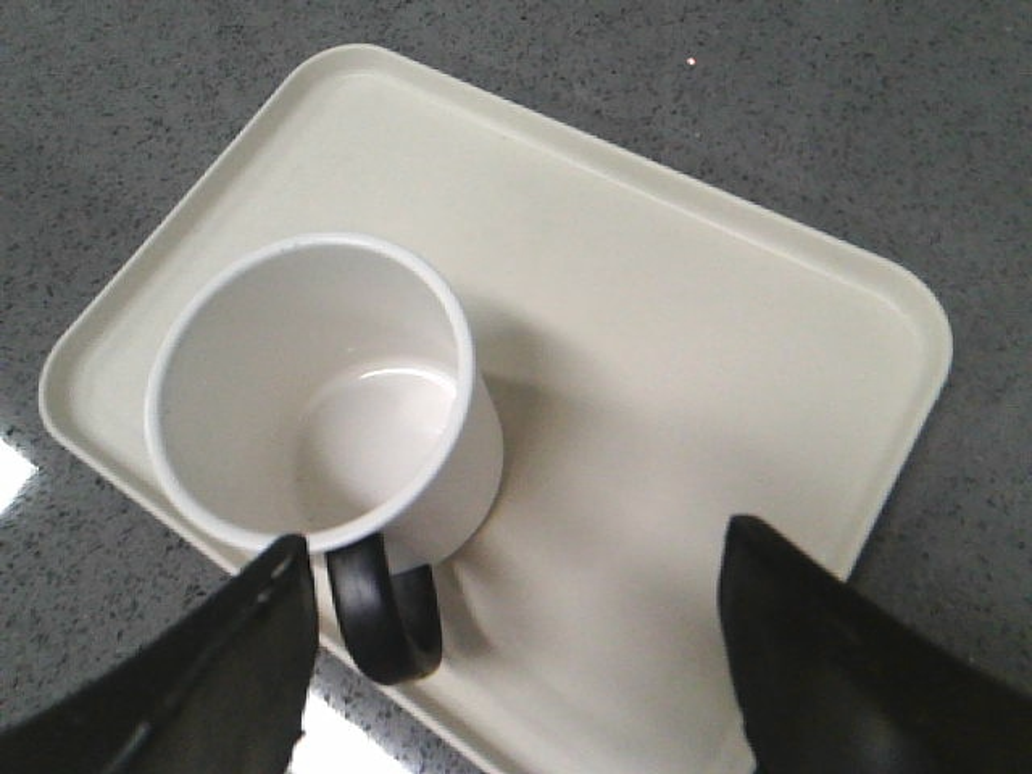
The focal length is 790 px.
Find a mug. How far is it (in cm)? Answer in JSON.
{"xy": [320, 407], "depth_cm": 31.4}
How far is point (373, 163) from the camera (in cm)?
35.6
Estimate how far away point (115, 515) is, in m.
0.308
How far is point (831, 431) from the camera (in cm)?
27.9
